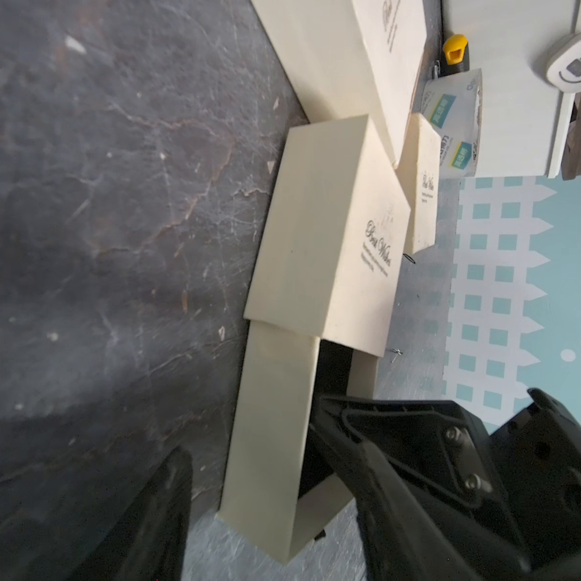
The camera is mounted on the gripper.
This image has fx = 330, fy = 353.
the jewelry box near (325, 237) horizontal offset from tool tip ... Right 0.8 in.
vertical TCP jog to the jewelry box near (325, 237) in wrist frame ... Up 1.8 in.
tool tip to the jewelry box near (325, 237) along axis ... 2.1 in.
